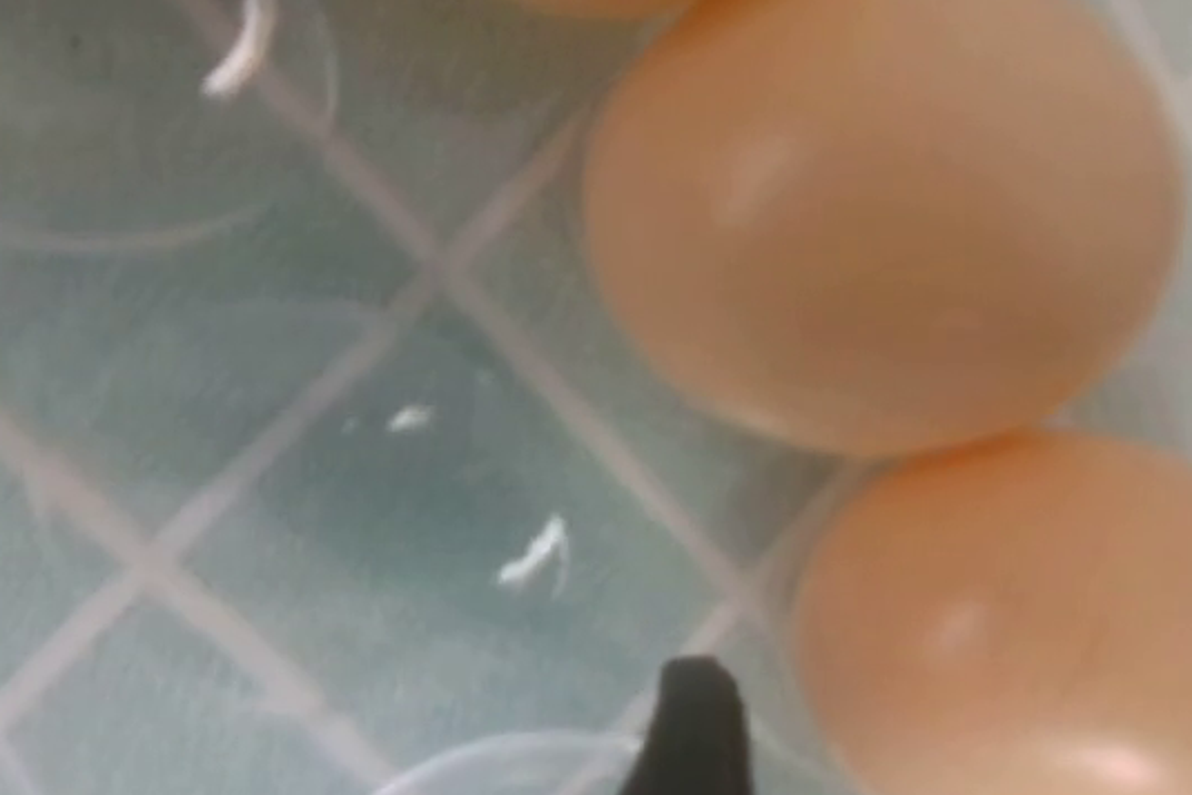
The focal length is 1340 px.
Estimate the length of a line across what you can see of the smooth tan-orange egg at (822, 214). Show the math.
Actual span ≈ 5.6 cm
Opposite edges: (593, 260), (1172, 145)
Span in the image = sqrt((1172 - 593)^2 + (260 - 145)^2) = 590 px
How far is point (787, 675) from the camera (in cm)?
15.4
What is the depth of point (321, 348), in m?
0.135
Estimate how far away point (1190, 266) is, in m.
0.167
